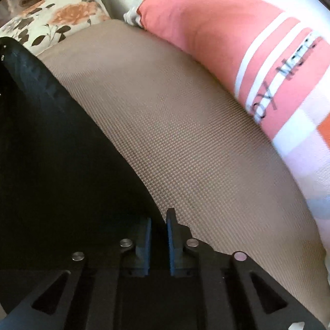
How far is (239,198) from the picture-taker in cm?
16.7

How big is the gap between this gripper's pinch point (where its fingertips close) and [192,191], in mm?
57

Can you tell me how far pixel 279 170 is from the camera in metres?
0.18

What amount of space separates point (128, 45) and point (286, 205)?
1.407ft

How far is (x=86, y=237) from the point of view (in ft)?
0.44

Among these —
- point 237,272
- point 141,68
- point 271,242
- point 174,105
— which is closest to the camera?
point 237,272

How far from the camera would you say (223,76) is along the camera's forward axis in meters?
0.18

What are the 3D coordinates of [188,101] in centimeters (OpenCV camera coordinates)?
(3.3, -9.1, 21.2)

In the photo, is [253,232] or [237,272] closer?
[237,272]

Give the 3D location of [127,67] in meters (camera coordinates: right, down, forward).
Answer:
(-0.066, -0.181, 0.244)

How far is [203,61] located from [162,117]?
0.12 meters

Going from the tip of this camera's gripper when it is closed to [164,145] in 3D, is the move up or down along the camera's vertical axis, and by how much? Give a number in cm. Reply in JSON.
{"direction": "up", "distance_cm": 6.6}

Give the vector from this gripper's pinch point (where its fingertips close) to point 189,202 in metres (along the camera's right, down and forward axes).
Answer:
(0.030, -0.002, 0.040)

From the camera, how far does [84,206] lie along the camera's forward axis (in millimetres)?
144

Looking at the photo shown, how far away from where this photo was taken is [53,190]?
0.14 meters

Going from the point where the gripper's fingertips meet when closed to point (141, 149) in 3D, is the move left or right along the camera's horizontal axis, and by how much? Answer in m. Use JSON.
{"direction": "left", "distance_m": 0.025}

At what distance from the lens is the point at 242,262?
0.199ft

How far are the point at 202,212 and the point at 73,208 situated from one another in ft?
0.46

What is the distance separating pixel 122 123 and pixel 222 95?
156 millimetres

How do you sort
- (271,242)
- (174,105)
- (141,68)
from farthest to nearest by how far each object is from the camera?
(141,68), (174,105), (271,242)

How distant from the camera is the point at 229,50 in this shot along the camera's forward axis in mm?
147

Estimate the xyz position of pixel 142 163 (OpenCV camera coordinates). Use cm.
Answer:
(-2.6, -0.2, 18.2)

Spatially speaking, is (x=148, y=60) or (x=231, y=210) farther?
(x=148, y=60)

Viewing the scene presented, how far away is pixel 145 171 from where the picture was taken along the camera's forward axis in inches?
7.02

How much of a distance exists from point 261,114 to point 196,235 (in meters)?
0.16

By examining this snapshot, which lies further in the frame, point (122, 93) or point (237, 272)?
point (122, 93)

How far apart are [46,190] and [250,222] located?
0.792 feet
